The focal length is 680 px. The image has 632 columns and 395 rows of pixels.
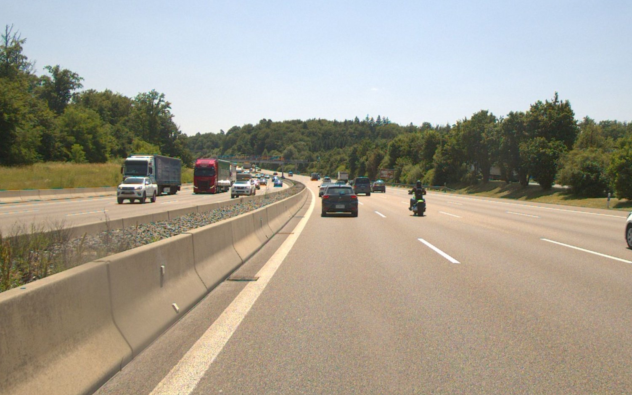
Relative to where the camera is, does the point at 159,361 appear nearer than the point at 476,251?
Yes

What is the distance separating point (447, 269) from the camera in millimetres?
12225

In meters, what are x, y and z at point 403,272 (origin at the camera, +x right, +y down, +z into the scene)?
(1.54, 1.26, 11.87)

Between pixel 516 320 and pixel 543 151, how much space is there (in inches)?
2733

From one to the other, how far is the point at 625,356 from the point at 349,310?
3397 mm

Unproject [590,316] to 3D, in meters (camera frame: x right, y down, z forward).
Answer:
(3.22, 1.34, 7.85)

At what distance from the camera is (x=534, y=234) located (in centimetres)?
2005

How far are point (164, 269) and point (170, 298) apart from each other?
0.38 meters

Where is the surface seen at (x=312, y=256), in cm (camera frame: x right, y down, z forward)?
(-8, 121, 1452)

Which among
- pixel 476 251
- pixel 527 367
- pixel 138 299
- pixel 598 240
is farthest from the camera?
pixel 598 240

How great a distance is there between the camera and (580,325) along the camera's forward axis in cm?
744

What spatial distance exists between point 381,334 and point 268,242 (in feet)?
36.5

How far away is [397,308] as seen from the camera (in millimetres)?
8419

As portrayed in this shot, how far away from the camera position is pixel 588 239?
60.9ft

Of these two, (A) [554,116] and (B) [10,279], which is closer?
(B) [10,279]

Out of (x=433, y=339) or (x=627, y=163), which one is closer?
(x=433, y=339)

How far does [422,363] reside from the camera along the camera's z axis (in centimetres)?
590

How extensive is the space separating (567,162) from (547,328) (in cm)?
6206

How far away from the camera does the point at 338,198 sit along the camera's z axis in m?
29.8

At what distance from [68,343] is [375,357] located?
99.2 inches

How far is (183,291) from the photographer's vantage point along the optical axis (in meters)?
8.29

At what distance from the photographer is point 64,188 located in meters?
71.7

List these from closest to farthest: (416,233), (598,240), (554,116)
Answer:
(598,240) < (416,233) < (554,116)
